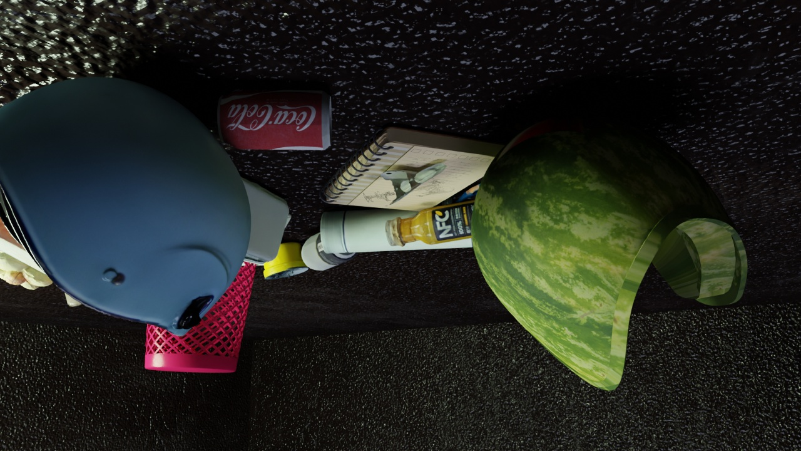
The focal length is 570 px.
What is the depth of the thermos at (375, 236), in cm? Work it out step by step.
Opposite edges: (321, 245), (470, 238)
Real span across the view ≈ 22.8 cm
Span in the image = √((470 − 321)² + (245 − 238)²) = 149 px
Depth = focal length × real span ÷ span in the image = 570 × 22.8 ÷ 149 = 87.2 cm
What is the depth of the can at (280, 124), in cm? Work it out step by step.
Opposite edges: (217, 117), (330, 119)
Real span across the view ≈ 10.3 cm
Span in the image = √((330 − 217)² + (119 − 117)²) = 113 px
Depth = focal length × real span ÷ span in the image = 570 × 10.3 ÷ 113 = 52.0 cm
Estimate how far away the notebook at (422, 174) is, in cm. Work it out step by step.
Opposite edges: (322, 196), (501, 146)
Real span across the view ≈ 23.1 cm
Span in the image = √((501 − 322)² + (196 − 146)²) = 186 px
Depth = focal length × real span ÷ span in the image = 570 × 23.1 ÷ 186 = 70.8 cm
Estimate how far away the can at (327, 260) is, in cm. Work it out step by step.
Opposite edges: (306, 240), (344, 262)
Real span across the view ≈ 7.7 cm
Span in the image = √((344 − 306)² + (262 − 240)²) = 44 px
Depth = focal length × real span ÷ span in the image = 570 × 7.7 ÷ 44 = 99.8 cm
